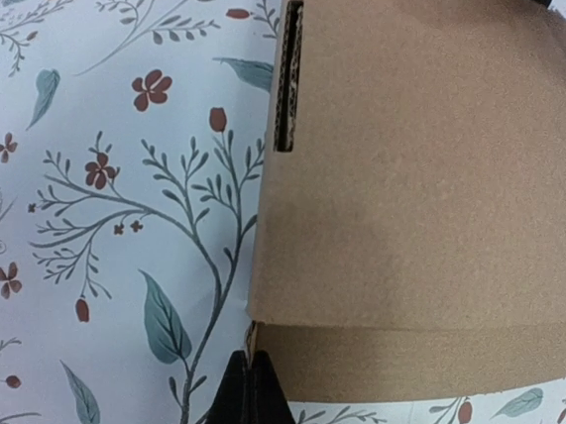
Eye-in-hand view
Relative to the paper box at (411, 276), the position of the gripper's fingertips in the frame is lower.
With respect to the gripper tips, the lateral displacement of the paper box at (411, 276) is 40 mm to the right.
